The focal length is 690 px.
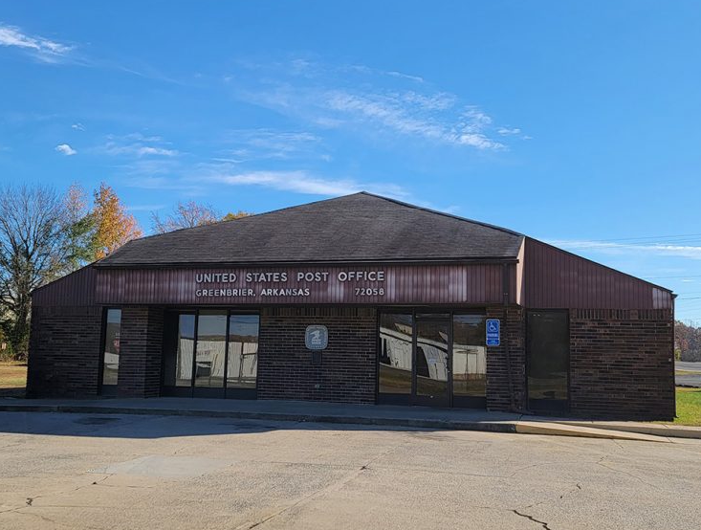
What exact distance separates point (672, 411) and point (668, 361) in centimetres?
115

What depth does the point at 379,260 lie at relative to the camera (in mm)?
16128

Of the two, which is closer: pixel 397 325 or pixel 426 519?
pixel 426 519

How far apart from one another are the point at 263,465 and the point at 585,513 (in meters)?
4.25

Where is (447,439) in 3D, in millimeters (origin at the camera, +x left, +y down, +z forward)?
(-1717, 3104, 12278)

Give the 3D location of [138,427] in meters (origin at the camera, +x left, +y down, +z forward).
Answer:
(4.13, 3.16, 13.41)

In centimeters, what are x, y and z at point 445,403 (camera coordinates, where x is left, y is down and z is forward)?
(-233, 341, 1702)

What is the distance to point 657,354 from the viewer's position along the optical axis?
15.9 meters

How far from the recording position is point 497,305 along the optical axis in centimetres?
1592

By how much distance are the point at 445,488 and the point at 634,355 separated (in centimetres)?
984

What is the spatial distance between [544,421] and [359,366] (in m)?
4.89

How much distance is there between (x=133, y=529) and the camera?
6002mm

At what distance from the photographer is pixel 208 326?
1923 cm

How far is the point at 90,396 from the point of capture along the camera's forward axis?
19.3 meters

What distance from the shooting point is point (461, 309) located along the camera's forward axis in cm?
1711

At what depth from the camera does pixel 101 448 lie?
10.8 meters

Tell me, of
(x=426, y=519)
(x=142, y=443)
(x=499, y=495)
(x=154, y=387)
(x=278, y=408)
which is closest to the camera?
(x=426, y=519)

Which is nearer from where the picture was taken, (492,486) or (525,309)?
(492,486)

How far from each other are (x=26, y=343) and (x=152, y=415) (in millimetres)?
32744

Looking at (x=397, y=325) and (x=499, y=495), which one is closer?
(x=499, y=495)

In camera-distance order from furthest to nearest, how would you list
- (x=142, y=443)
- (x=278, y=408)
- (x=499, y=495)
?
(x=278, y=408) → (x=142, y=443) → (x=499, y=495)

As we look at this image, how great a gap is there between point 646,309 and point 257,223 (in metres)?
11.1

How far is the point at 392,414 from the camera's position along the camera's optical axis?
1514cm
